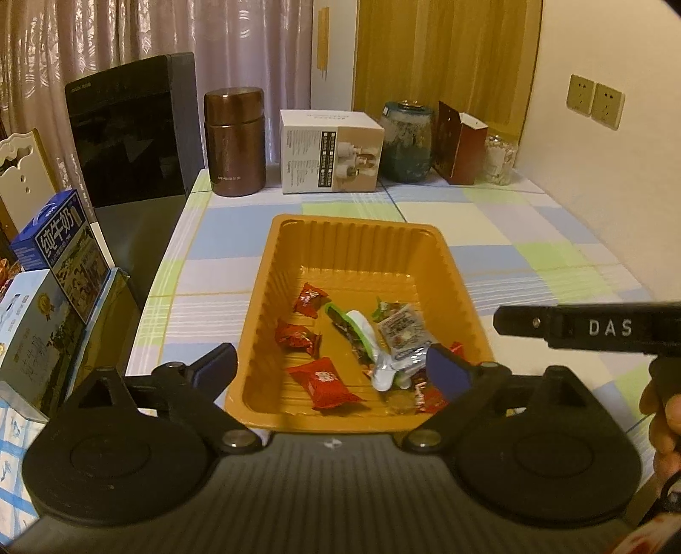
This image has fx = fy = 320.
How far is the dark red box at column 462, row 147 from the white-and-green packet at column 362, row 337?
=> That's roughly 51 cm.
Estimate the distance from the camera to the white-and-green packet at column 362, row 337.
=> The depth is 30 cm.
I'm wondering how far the black appliance at column 128, row 132 is from the white box at column 330, row 151.
=> They're about 53 cm apart.
I need to know: is the orange plastic tray at column 362, row 239 nearer the camera than the brown canister at column 234, row 143 is? (yes/no)
=> Yes.
How far into the scene is the dark red box at column 462, row 147, counting from the camera?
=> Approximately 60 cm.
how far between the orange plastic tray at column 362, row 239 and the grey printed sachet at column 400, row 330
=> About 14 cm, straight-line.
How far away from the viewer does the black appliance at column 128, row 132 sit?
=> Around 62 cm.
